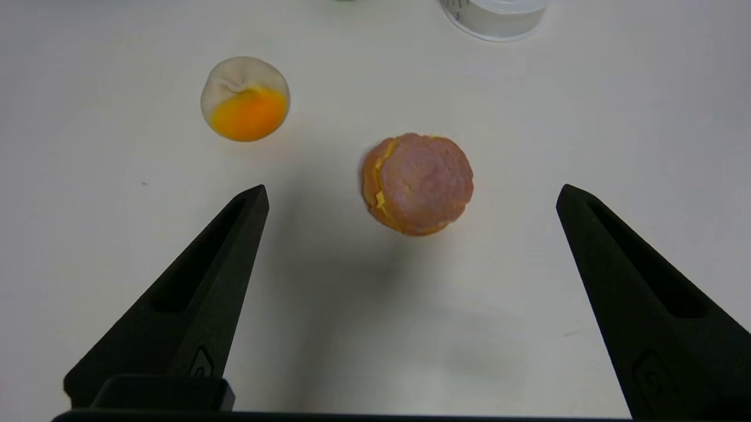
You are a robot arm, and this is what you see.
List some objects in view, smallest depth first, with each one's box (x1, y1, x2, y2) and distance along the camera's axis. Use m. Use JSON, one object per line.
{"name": "round ham cheese stack", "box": [362, 133, 473, 236], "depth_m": 0.243}
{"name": "translucent orange squishy ball", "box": [201, 57, 289, 142], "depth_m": 0.286}

